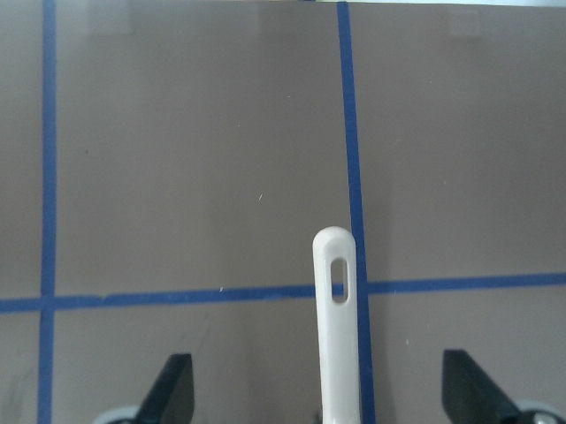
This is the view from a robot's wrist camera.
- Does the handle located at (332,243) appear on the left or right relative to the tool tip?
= right
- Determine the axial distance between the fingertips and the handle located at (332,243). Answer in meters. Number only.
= 0.164
